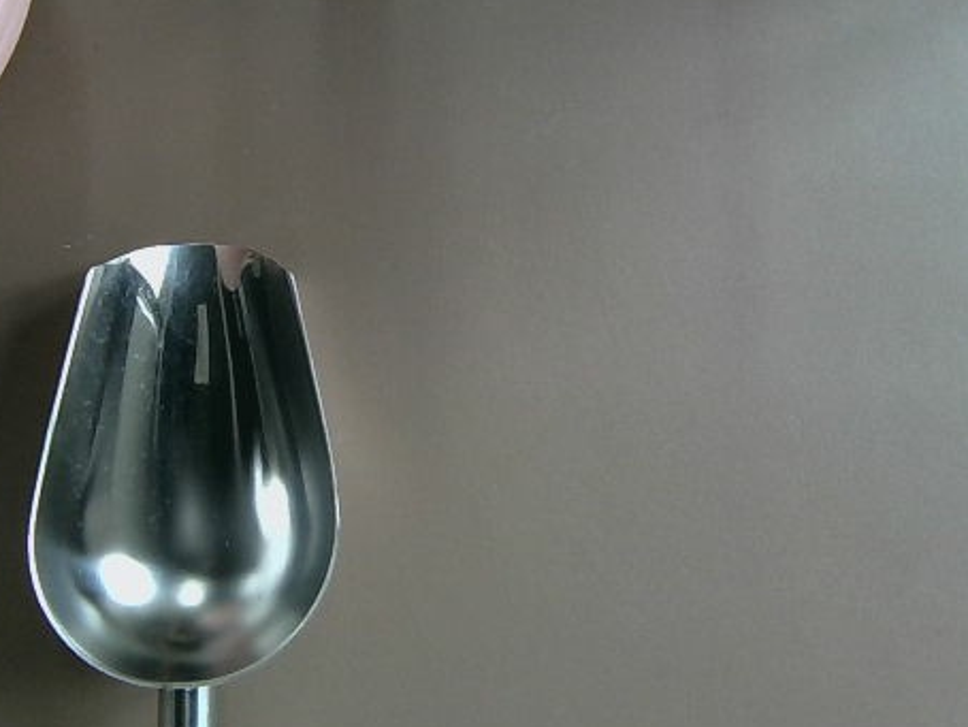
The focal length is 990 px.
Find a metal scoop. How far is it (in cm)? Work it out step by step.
Location: (182, 531)
Endpoints: (32, 510), (329, 570)
Size in pixels = sqrt((329 - 32)**2 + (570 - 510)**2) = 303 px
Real size ~ 9.8 cm
Distance = focal length * real size / size in pixels = 990 * 9.8 / 303 = 32.0 cm
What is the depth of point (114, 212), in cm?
35.9
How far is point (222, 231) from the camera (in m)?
0.362
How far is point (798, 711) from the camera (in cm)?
37.6
